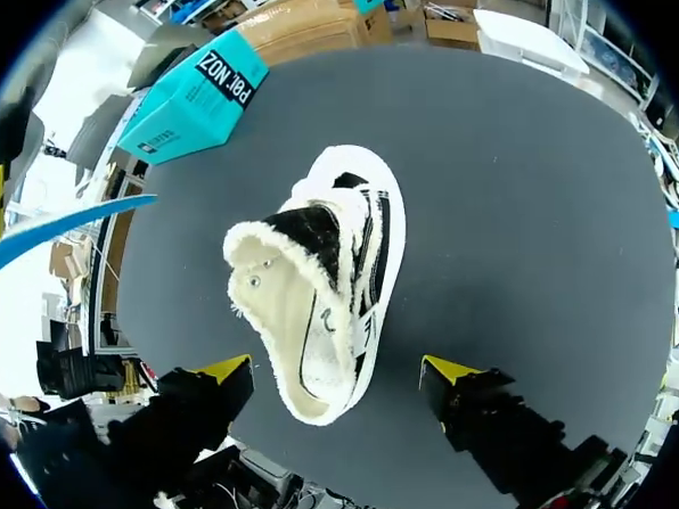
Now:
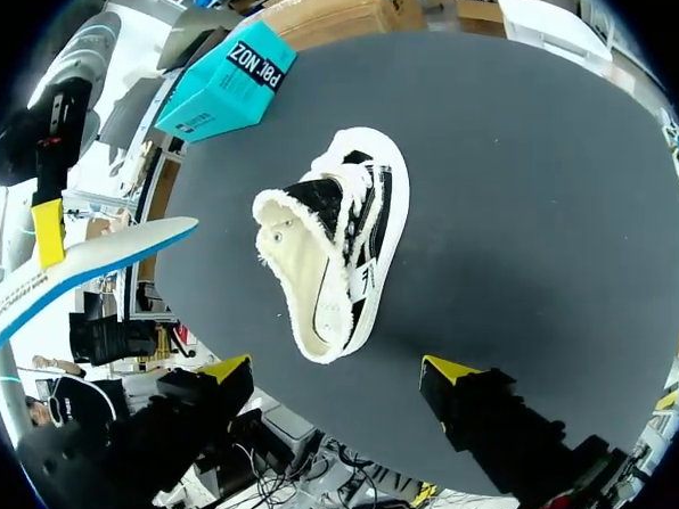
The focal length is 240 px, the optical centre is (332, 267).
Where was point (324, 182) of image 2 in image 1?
[313, 211]
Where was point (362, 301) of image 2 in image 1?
[363, 354]
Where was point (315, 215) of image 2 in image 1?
[314, 258]
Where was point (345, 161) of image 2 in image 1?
[336, 184]
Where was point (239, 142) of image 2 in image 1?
[204, 165]
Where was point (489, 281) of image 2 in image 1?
[498, 314]
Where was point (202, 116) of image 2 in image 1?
[165, 134]
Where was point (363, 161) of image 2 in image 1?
[357, 184]
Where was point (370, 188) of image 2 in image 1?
[368, 218]
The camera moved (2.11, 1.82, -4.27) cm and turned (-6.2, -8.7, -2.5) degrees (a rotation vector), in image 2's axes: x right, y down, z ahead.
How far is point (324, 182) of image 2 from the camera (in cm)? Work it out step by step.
Match in image 1: (313, 211)
Lens distortion: small
Corrected for the turn = (313, 211) rotated by (6.2, 8.7, 2.5) degrees = (353, 183)
Shift in x = 353 − 324 = 29 px
Pixels from centre = 353 − 332 = 21 px
Depth = (focal length × move right − pixels from centre × move ahead) / shift = (240 × 2.11 − 21 × (-4.27)) / 29 = (506.4 − (-89.67)) / 29 = 596.07 / 29 = 20.6 cm
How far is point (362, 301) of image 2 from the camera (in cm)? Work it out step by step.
Match in image 1: (363, 354)
Lens distortion: small
Corrected for the turn = (363, 354) rotated by (6.2, 8.7, 2.5) degrees = (396, 330)
Shift in x = 396 − 362 = 34 px
Pixels from centre = 396 − 332 = 64 px
Depth = (focal length × move right − pixels from centre × move ahead) / shift = (240 × 2.11 − 64 × (-4.27)) / 34 = (506.4 − (-273.28)) / 34 = 779.68 / 34 = 22.9 cm
